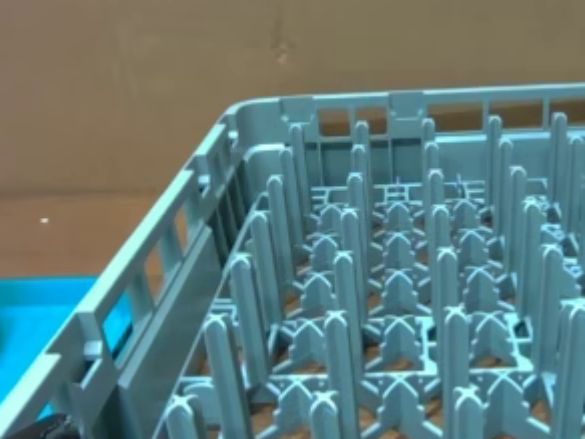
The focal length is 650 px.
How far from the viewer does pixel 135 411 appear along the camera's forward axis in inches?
12.59

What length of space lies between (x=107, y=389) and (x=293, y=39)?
0.376 m

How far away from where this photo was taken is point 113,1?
23.67 inches

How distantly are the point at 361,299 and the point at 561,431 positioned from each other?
15.4cm

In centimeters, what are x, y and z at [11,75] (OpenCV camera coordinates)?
(-25.9, -13.6, 65.3)

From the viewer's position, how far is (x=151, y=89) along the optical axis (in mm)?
631

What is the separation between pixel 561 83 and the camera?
552mm

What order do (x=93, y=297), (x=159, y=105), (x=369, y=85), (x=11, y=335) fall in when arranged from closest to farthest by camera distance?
(x=93, y=297), (x=11, y=335), (x=369, y=85), (x=159, y=105)

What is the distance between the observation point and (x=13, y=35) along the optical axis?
0.634 metres

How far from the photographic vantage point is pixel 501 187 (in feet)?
1.603

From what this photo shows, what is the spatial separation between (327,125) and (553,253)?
30.4 cm

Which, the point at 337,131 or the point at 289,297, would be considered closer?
the point at 289,297

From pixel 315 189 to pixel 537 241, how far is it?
0.252 metres

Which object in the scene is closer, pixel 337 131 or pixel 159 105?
pixel 337 131

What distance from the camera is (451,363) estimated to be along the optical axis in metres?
0.315

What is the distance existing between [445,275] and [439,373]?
0.066 metres

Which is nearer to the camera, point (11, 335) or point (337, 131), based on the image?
point (11, 335)

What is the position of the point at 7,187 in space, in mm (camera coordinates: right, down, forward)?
(-285, -33, 710)

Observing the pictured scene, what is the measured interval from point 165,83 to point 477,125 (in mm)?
291

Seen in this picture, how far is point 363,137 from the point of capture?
0.567 meters

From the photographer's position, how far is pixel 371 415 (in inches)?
13.65

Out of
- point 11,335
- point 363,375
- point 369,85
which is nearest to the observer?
point 363,375

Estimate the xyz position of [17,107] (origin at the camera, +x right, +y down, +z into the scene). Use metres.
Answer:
(-0.259, -0.108, 0.667)
